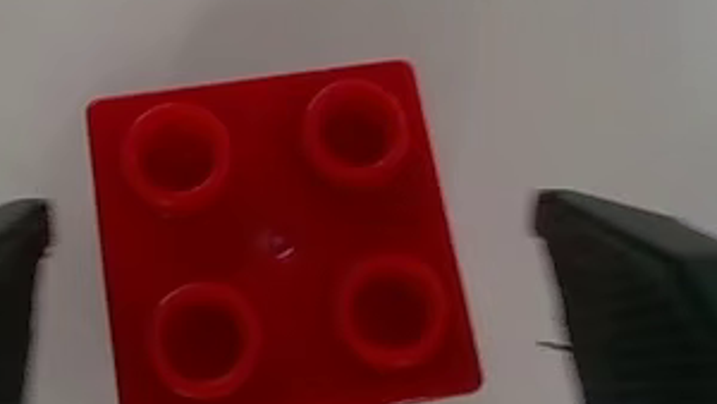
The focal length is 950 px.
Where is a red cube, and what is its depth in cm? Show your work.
Location: (280, 268)
Endpoints: (105, 276), (445, 220)
Span in the image = sqrt((445 - 105)**2 + (276 - 220)**2) = 345 px
Real span ~ 3.5 cm
Distance from the camera = focal length * real span / span in the image = 950 * 3.5 / 345 = 9.6 cm
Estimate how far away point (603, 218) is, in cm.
9.0
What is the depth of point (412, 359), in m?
0.091
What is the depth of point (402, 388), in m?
0.092
